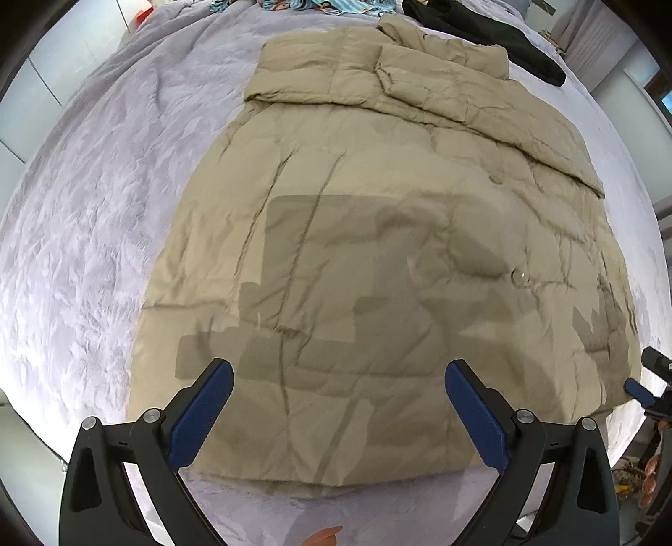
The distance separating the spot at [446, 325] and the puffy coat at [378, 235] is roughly 81mm.
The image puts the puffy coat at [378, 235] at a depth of 182mm.
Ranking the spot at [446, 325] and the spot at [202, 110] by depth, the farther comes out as the spot at [202, 110].
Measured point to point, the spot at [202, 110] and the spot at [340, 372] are 321mm apart.
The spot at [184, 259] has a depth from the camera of 180mm.
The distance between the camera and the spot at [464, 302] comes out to 179mm.
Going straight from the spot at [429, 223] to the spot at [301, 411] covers 166mm.
